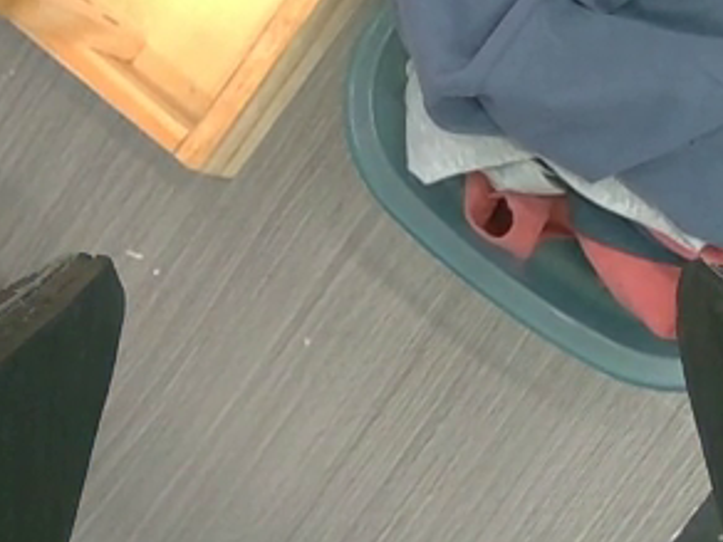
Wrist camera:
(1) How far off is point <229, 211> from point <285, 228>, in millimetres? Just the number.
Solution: 37
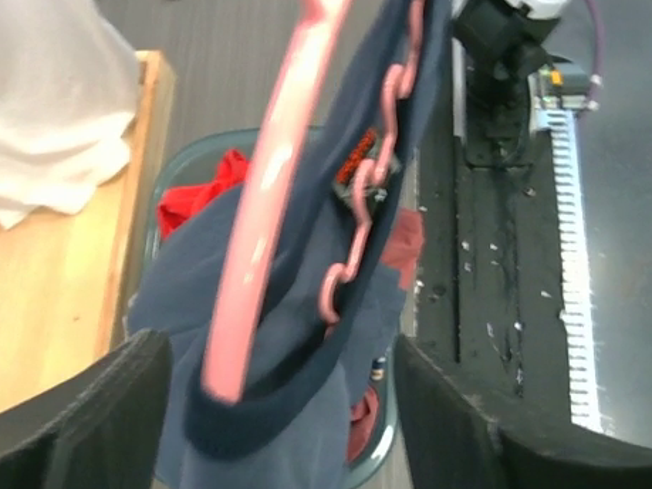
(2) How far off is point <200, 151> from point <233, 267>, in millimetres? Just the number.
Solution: 470
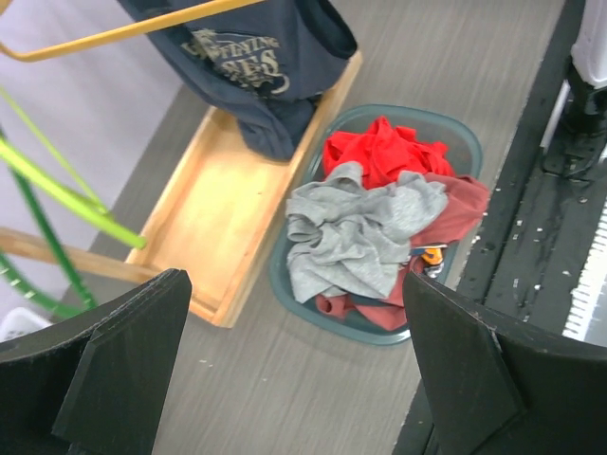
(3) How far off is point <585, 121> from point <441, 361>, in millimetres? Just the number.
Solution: 596
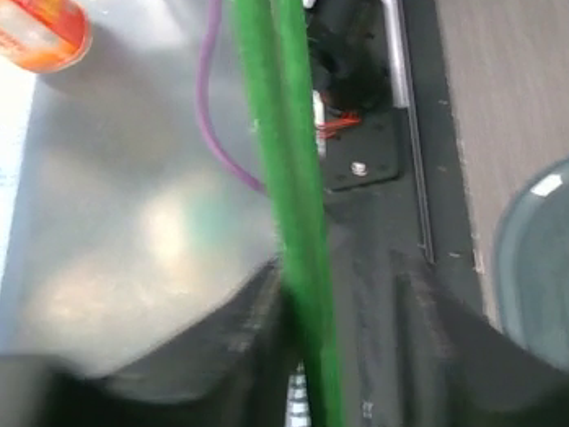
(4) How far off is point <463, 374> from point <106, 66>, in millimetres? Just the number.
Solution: 756
